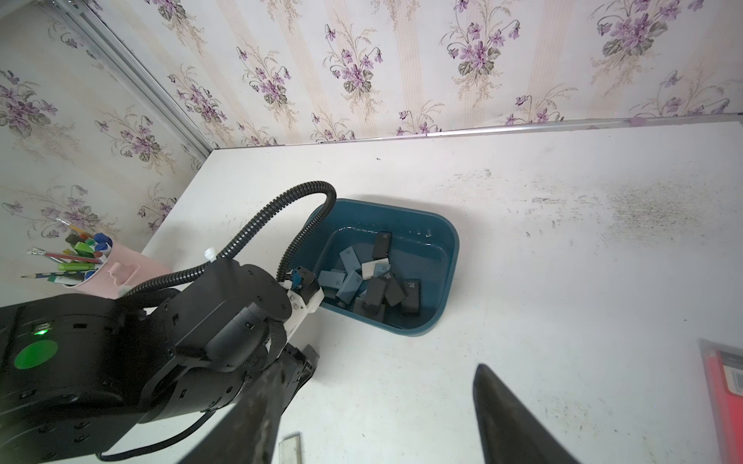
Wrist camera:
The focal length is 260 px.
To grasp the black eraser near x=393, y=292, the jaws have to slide right.
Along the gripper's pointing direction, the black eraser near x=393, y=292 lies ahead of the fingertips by 0.23 m.
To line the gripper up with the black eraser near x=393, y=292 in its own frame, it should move 0.03 m to the right and 0.15 m down.
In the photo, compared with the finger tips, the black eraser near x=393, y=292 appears higher.
